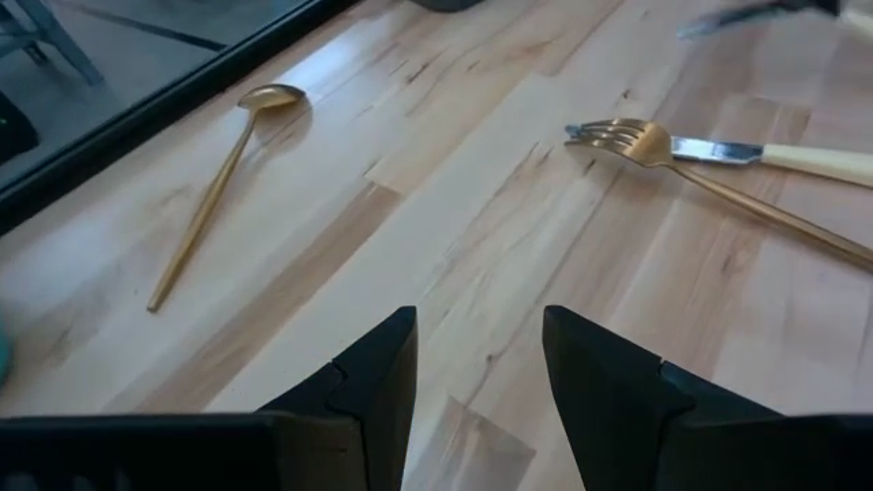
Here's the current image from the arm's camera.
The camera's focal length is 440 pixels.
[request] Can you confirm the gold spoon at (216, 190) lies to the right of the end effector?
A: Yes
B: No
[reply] B
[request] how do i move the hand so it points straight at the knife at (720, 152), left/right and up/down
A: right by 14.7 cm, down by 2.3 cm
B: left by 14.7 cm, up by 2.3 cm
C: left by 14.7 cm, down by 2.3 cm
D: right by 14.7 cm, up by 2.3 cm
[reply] D
